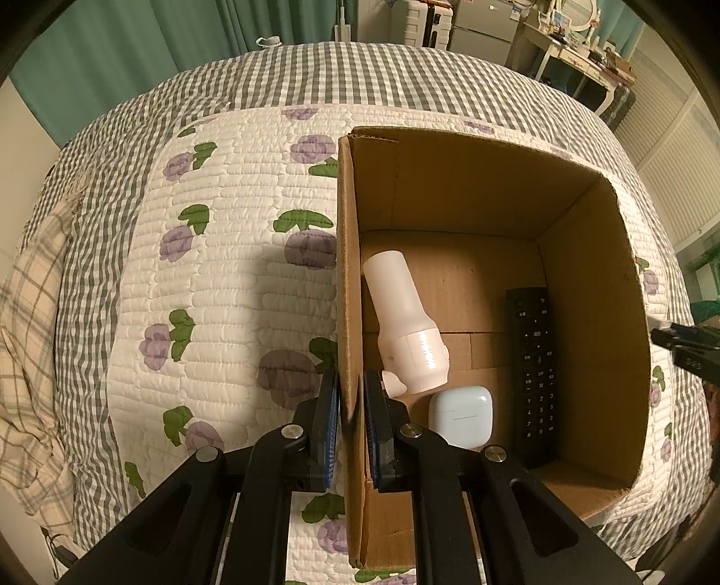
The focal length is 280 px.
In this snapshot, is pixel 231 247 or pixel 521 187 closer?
pixel 521 187

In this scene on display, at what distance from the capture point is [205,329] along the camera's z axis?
195mm

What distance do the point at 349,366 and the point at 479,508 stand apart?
0.070 m

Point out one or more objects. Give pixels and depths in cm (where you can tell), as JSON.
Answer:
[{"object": "black remote", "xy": [533, 373], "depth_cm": 18.2}, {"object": "open cardboard box", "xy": [348, 279]}, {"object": "white earbud case", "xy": [460, 416], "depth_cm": 16.3}]

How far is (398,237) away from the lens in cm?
21.3

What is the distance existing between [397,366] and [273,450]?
0.353 ft

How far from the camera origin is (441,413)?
6.49 inches

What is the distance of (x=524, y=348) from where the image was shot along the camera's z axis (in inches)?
7.38

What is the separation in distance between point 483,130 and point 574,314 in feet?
0.845

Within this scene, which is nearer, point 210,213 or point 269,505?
point 269,505

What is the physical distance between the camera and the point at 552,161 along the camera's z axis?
0.126 meters

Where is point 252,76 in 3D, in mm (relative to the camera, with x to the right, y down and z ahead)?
(-161, -354, 304)

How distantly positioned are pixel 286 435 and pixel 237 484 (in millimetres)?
23

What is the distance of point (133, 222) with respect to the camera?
9.05 inches

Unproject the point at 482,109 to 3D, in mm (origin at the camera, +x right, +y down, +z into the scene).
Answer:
(189, -283, 302)

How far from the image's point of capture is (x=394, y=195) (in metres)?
0.174

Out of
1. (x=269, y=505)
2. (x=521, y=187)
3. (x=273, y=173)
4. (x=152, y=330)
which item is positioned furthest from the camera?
(x=273, y=173)

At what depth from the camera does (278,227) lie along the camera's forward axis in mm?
222
